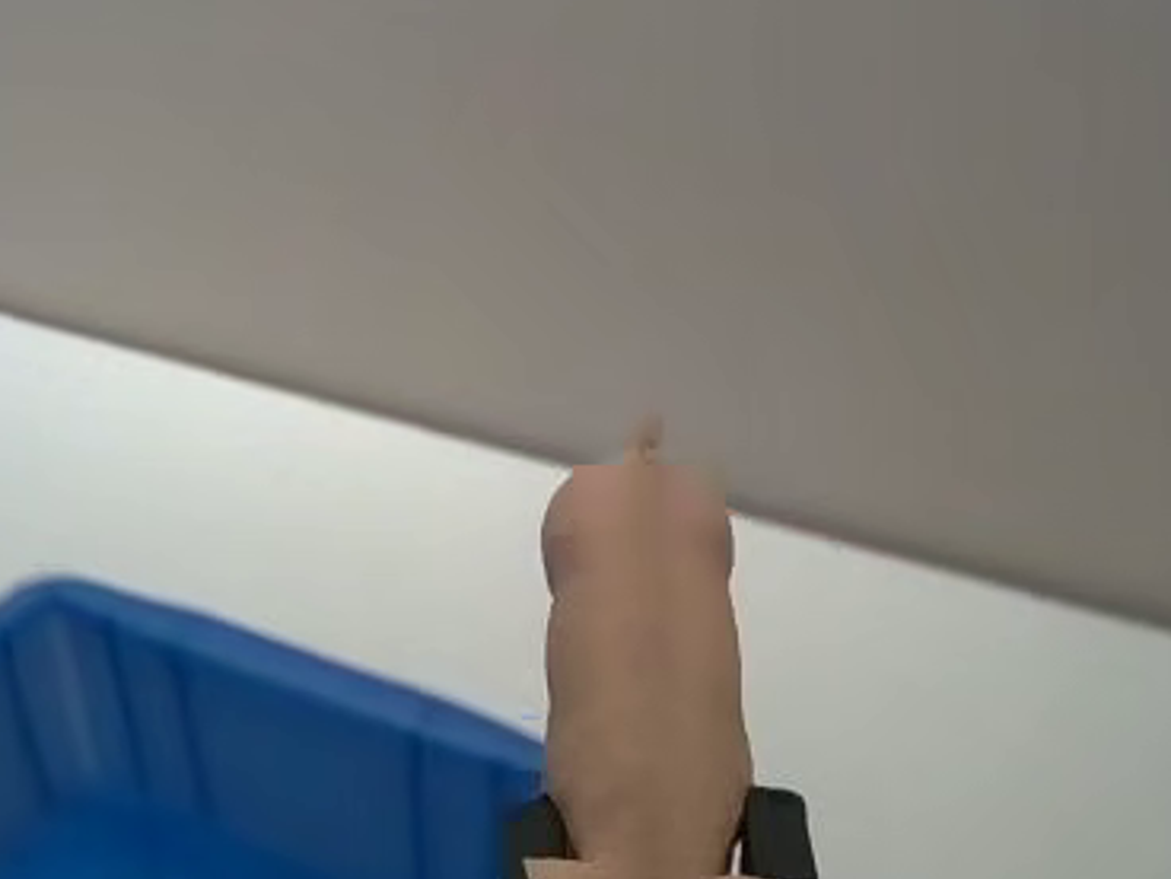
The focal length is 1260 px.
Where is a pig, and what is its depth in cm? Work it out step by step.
Position in the image: (647, 746)
Edge pixels: (545, 762), (747, 737)
Size in the image = sqrt((747 - 545)**2 + (762 - 737)**2) = 204 px
Physical size ~ 2.6 cm
Distance = focal length * physical size / size in the image = 1260 * 2.6 / 204 = 16.1 cm
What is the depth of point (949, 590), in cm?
48.7
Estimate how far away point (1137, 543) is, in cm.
46.5
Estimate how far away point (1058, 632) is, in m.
0.467
